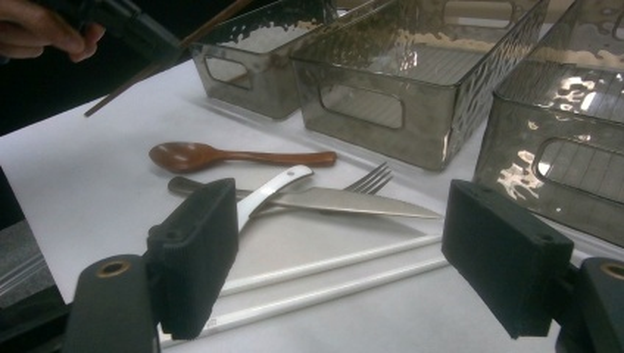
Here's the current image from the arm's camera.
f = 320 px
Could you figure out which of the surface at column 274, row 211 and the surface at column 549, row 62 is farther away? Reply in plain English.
Of the two, the surface at column 274, row 211 and the surface at column 549, row 62, the farther is the surface at column 549, row 62.
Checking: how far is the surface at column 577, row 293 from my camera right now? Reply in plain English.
Seen from the camera, the surface at column 577, row 293 lies at a depth of 6.2 cm.
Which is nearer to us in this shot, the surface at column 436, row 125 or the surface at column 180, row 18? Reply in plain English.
Of the surface at column 436, row 125 and the surface at column 180, row 18, nearest the camera position is the surface at column 436, row 125.
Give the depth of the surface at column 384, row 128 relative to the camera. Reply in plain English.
The distance from the camera to the surface at column 384, row 128 is 26.3 cm.
